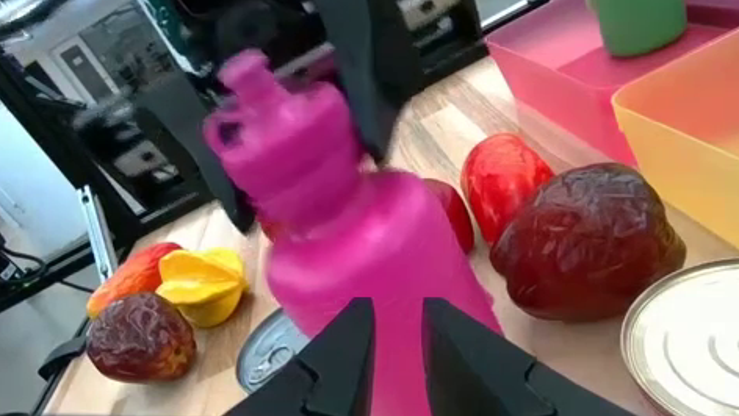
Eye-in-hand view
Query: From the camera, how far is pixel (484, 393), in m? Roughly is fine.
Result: 0.07 meters.
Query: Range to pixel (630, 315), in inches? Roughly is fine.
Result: 8 inches.
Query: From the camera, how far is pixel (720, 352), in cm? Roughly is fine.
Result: 19 centimeters.
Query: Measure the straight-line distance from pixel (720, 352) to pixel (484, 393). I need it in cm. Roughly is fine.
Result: 17 centimeters.
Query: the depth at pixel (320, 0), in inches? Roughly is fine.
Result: 8 inches.
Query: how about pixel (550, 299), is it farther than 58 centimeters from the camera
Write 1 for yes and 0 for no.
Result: 0
